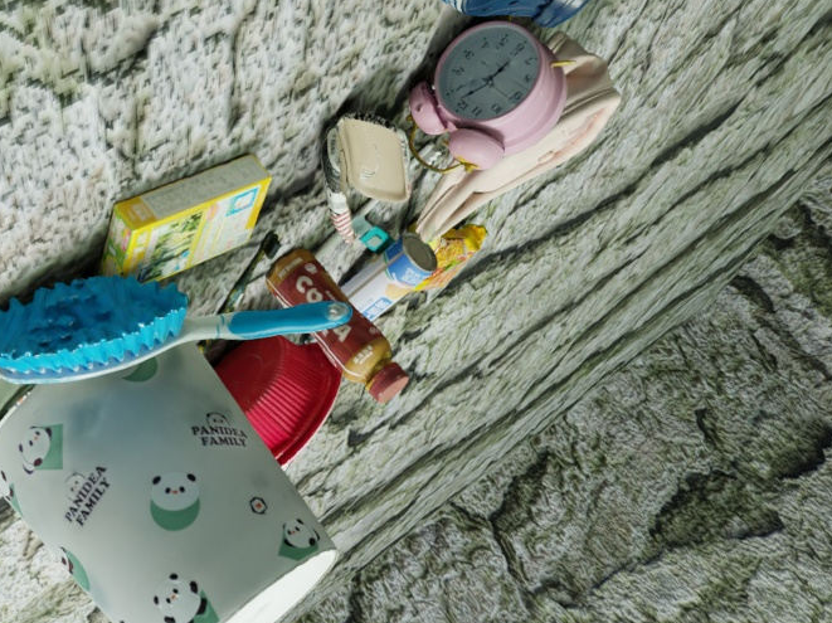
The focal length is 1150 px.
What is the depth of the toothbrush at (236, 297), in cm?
114.9
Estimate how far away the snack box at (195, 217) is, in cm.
94.4
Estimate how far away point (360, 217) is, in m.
1.190
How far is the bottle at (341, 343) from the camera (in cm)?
115.8
